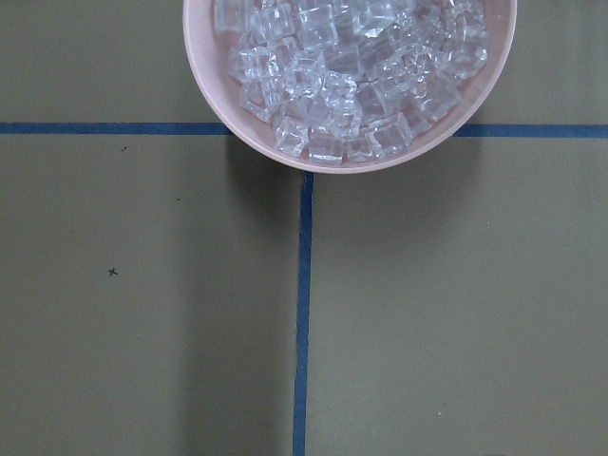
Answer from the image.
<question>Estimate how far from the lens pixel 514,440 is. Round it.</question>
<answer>35 centimeters</answer>
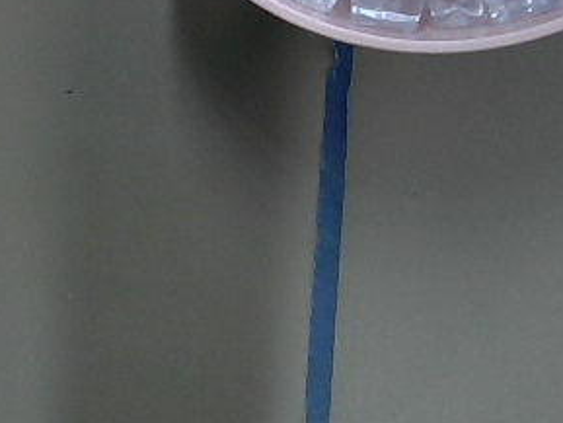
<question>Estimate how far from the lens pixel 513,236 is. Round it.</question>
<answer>35 centimeters</answer>
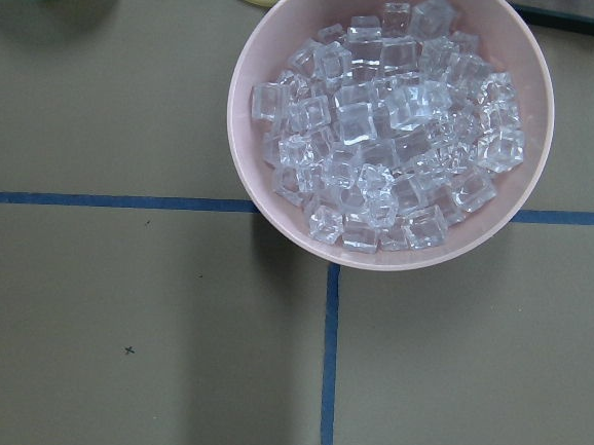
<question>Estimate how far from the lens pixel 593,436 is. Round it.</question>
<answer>36 centimeters</answer>
